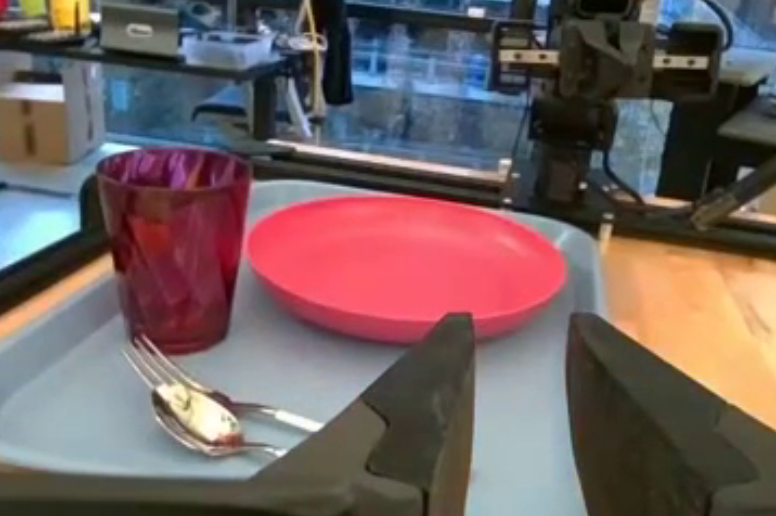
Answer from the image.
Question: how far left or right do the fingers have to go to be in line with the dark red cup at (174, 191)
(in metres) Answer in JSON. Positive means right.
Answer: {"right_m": -0.173}

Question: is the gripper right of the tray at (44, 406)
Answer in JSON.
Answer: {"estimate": true}

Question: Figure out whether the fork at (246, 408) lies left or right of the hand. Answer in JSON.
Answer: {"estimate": "left"}

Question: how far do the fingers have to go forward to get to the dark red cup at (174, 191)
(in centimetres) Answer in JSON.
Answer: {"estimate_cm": 29.2}

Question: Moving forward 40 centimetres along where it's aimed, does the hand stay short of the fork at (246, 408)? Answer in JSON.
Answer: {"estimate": false}

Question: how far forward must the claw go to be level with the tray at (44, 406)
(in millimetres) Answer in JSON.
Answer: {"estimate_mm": 224}

